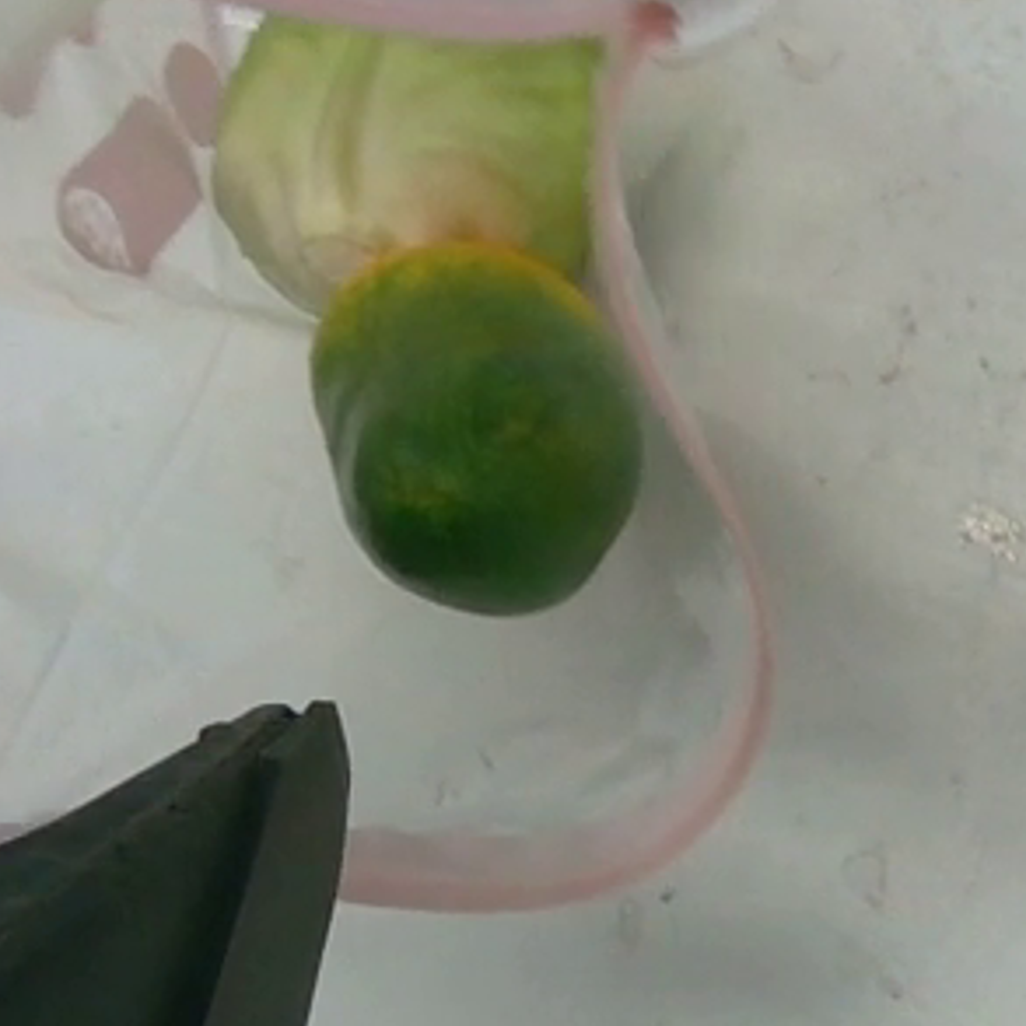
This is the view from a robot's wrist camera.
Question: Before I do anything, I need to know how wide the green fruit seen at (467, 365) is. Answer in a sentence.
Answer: In reality, the green fruit seen at (467, 365) is 0.053 m wide.

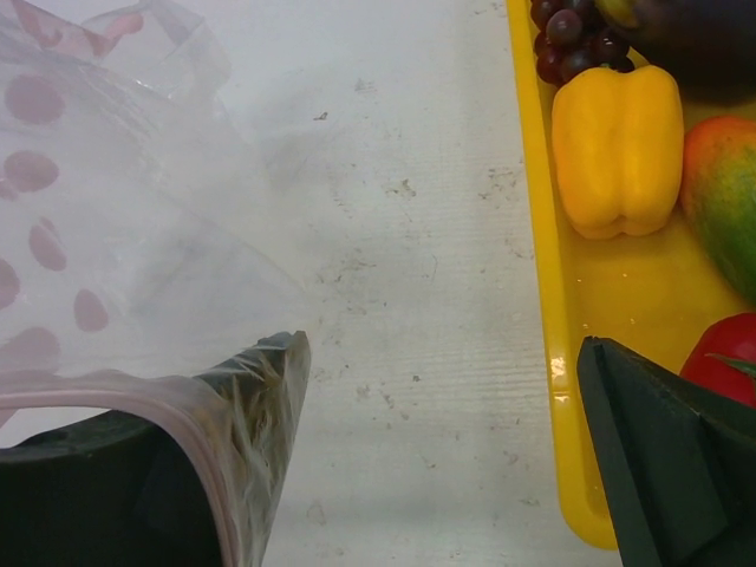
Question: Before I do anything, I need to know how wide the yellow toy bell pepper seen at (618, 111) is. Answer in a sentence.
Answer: In reality, the yellow toy bell pepper seen at (618, 111) is 0.063 m wide.

